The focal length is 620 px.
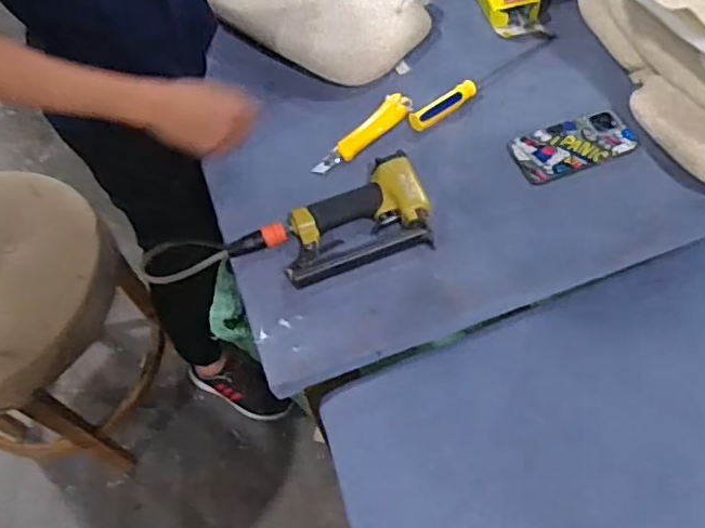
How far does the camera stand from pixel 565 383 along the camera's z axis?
0.73 m

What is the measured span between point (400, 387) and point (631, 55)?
0.58 meters

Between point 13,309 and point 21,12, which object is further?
point 13,309

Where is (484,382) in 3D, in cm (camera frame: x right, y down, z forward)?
(15.6, 14.0, 73.0)

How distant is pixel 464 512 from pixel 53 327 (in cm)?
74.4

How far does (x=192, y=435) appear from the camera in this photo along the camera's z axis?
1.59 m

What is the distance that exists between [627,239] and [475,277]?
0.681ft

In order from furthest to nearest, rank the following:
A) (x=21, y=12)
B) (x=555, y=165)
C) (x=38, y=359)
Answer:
(x=38, y=359) > (x=555, y=165) > (x=21, y=12)

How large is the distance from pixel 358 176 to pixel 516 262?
0.25 metres

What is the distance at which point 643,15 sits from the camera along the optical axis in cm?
81.2

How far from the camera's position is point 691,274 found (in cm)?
79.4

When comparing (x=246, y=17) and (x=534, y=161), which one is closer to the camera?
(x=534, y=161)

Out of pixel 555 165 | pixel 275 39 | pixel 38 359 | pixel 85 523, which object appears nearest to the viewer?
pixel 555 165

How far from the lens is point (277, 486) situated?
4.855 feet

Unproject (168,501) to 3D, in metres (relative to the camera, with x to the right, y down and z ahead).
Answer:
(-0.452, 0.585, 1.549)

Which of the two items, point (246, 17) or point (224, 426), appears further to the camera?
point (224, 426)

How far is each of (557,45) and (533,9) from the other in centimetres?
7.2

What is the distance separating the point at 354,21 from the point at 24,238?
68.2cm

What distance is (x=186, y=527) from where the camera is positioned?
4.977ft

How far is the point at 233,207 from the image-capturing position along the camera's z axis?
2.863ft

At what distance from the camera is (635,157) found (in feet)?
2.75

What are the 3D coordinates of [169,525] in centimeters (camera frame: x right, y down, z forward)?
(-44.3, 63.4, 152.6)

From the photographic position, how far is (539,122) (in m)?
0.87
